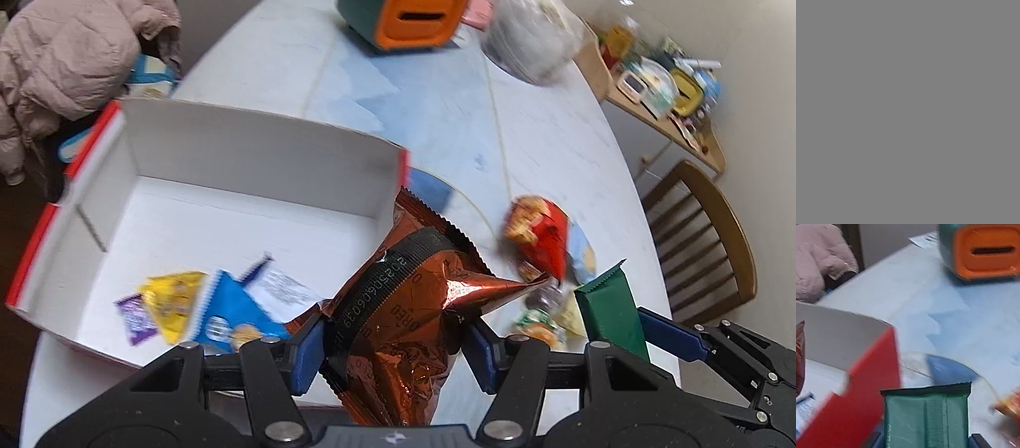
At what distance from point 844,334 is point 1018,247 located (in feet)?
1.427

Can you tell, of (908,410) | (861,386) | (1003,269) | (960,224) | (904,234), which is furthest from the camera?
(904,234)

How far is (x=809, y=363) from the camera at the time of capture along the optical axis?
0.491 m

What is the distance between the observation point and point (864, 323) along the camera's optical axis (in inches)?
15.59

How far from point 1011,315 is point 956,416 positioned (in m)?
0.470

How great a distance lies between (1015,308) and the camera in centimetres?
59.0

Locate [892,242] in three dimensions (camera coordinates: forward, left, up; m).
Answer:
(1.341, 0.072, 0.422)

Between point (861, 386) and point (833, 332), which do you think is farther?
point (833, 332)

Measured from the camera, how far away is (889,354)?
14.55 inches

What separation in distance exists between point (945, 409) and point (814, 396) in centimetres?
32.0

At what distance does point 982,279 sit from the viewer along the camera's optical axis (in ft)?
2.291

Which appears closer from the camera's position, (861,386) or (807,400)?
(861,386)

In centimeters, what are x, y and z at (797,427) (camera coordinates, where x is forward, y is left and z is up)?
(36.4, 14.3, -11.4)

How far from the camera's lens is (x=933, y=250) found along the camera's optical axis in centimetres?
86.3

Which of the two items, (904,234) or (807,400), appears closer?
(807,400)

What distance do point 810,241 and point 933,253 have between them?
55.1 centimetres

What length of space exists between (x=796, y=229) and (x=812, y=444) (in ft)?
3.506

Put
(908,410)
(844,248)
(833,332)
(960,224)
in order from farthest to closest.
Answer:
1. (844,248)
2. (960,224)
3. (833,332)
4. (908,410)

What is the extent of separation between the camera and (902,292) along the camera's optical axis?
67.1cm

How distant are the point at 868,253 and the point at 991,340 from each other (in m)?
1.077

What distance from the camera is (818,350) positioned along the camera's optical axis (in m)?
0.475

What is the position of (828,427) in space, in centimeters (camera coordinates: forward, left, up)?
(28.4, 7.9, -8.7)

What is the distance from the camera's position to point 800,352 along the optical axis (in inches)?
7.96
